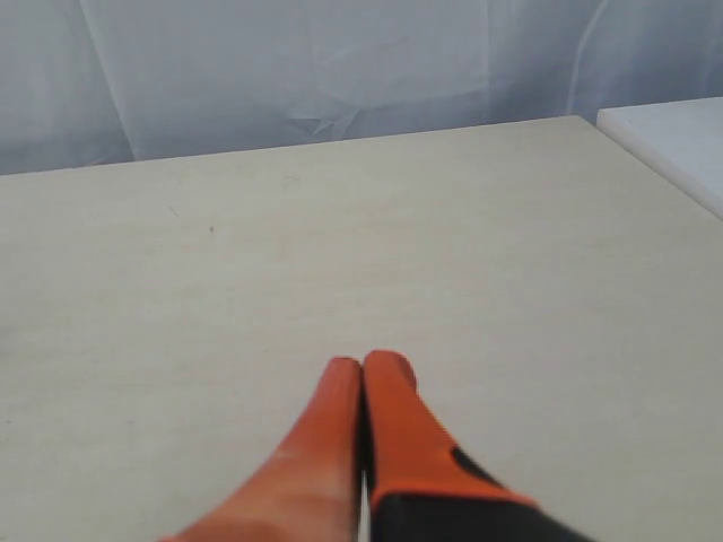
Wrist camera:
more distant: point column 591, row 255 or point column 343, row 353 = Point column 591, row 255.
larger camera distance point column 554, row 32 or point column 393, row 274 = Point column 554, row 32.
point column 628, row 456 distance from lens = 294 mm.
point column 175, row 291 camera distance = 438 mm.
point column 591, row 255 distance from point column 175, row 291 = 327 mm.
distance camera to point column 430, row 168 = 586 mm.
